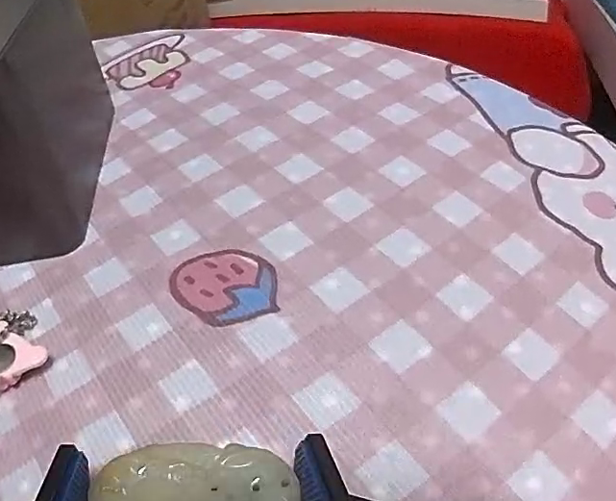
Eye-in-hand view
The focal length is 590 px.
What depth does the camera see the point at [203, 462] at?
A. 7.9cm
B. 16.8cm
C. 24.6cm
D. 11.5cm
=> D
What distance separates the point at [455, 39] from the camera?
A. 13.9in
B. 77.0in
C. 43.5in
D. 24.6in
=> C
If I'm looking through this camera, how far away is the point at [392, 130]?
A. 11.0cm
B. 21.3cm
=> B
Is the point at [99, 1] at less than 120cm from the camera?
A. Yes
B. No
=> A
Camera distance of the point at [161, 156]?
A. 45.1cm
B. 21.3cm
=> B
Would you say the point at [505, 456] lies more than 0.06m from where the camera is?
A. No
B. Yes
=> B
